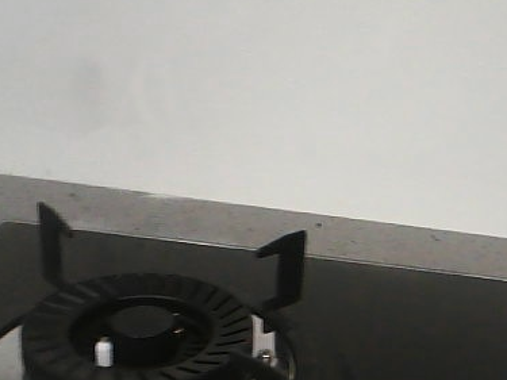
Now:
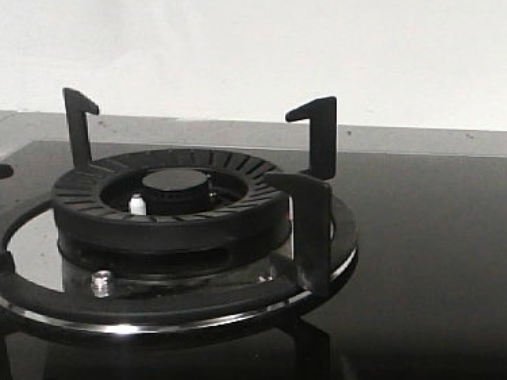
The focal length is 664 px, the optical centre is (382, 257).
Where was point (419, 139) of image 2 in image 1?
[386, 240]
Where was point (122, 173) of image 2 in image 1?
[91, 304]
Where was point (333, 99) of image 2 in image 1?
[302, 233]
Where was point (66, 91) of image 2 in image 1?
[42, 207]
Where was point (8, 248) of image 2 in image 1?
out of view
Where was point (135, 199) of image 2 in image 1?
[103, 343]
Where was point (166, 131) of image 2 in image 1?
[139, 211]
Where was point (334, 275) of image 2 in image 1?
out of view
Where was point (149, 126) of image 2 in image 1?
[121, 202]
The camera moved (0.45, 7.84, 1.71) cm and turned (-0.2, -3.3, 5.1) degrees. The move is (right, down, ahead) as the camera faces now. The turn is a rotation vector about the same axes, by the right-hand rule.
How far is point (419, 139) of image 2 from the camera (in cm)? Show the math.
Match in image 1: (386, 240)
Lens distortion: small
Corrected for the turn = (386, 240) rotated by (0.2, 3.3, -5.1) degrees = (423, 236)
Disparity in y = 236 − 139 = 97 px
Pixels from centre = 236 − 257 = -21 px
Depth = (focal length × move down − pixels from centre × move ahead) / disparity = (664 × 7.84 − (-21) × 1.71) / 97 = (5205.76 − (-35.91)) / 97 = 5241.67 / 97 = 54.0 cm
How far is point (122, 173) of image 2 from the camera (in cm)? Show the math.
Match in image 1: (91, 304)
Lens distortion: small
Corrected for the turn = (91, 304) rotated by (0.2, 3.3, -5.1) degrees = (141, 324)
Disparity in y = 324 − 173 = 151 px
Pixels from centre = 324 − 257 = 67 px
Depth = (focal length × move down − pixels from centre × move ahead) / disparity = (664 × 7.84 − 67 × 1.71) / 151 = (5205.76 − 114.57) / 151 = 5091.19 / 151 = 33.7 cm
